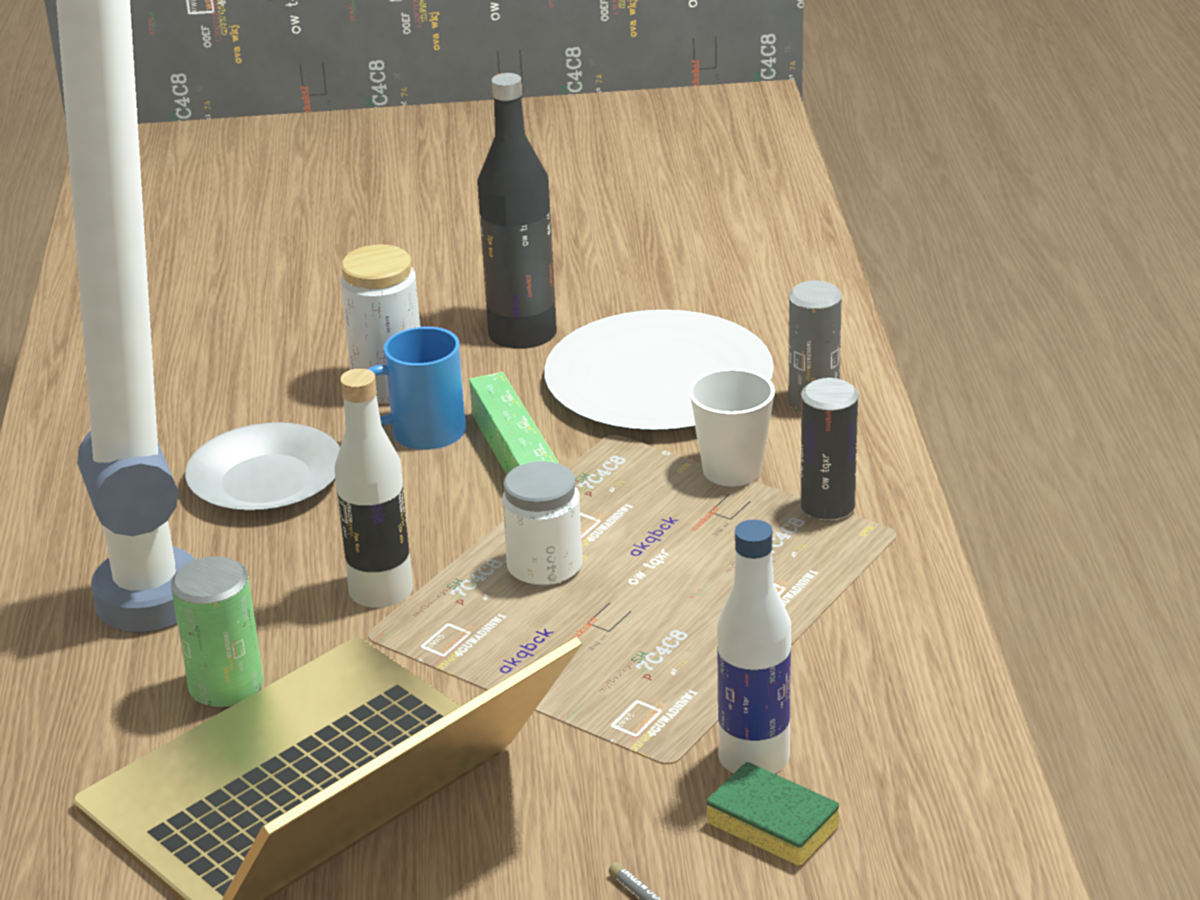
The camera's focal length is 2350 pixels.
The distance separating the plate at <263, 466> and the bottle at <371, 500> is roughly 1 foot.
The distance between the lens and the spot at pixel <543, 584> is 7 feet.
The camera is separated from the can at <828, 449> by 7 feet.
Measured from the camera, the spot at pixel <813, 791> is 6 feet away.
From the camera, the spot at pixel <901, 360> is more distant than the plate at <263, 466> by 5 feet.
